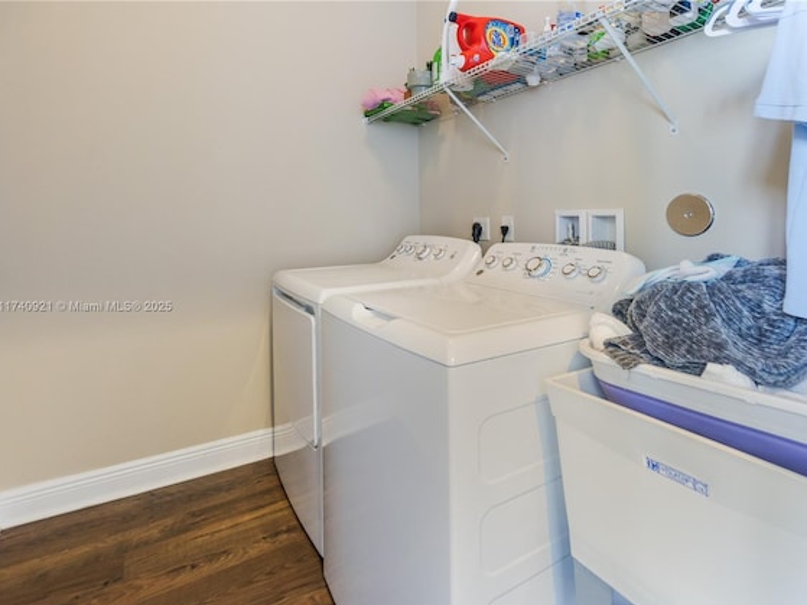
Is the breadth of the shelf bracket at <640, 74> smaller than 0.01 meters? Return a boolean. False
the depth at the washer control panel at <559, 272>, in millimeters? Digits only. 1718
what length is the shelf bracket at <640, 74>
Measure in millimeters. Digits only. 383
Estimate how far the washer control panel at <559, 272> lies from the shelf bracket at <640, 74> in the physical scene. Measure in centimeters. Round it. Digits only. 62
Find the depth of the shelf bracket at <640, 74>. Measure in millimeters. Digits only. 1577
